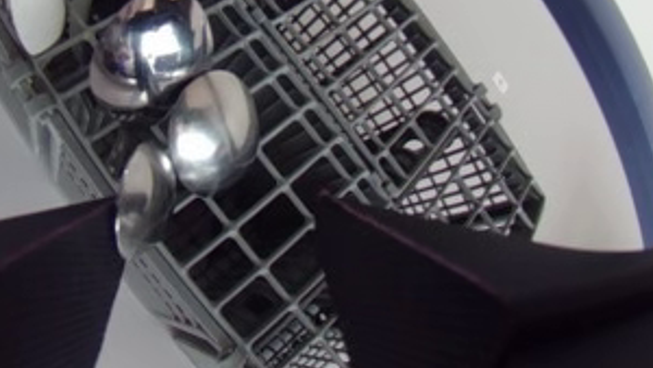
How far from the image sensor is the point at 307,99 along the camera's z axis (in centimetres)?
15.9

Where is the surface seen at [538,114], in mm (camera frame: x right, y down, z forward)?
(206, -57, 444)

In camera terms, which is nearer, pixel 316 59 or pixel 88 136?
pixel 88 136

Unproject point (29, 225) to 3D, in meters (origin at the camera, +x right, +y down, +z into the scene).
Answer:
(-0.052, 0.010, 0.077)

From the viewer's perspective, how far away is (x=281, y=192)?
148mm

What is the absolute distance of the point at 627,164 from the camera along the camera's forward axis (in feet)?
0.31

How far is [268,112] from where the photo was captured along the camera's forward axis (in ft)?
0.50

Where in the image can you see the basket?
[382, 68]

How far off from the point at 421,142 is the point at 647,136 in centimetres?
10.4

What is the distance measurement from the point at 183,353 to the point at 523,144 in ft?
1.07

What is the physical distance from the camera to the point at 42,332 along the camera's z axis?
0.233 ft

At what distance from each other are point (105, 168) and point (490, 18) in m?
0.41

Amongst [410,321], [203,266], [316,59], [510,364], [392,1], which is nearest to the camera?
[510,364]

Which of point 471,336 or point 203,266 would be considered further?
point 203,266

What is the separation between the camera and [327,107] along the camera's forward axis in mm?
163

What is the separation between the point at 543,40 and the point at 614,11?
0.45 metres

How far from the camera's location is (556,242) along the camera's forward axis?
420 millimetres

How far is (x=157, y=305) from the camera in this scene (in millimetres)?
203

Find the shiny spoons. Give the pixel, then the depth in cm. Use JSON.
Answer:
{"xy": [210, 133], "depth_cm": 11.7}
